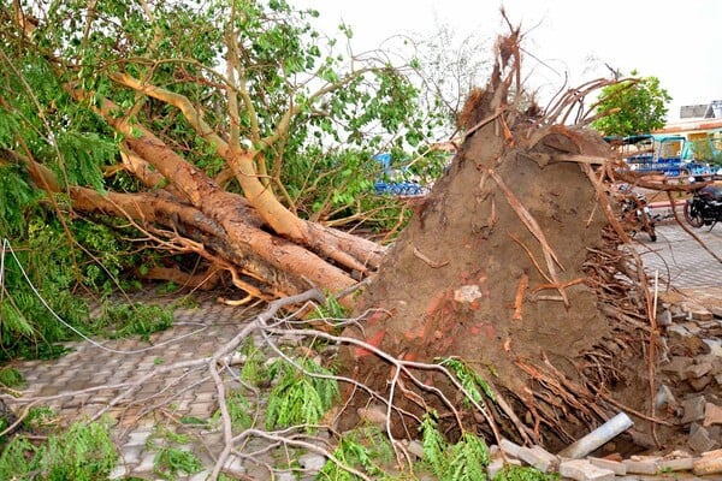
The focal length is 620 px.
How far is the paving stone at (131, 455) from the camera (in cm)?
355.1
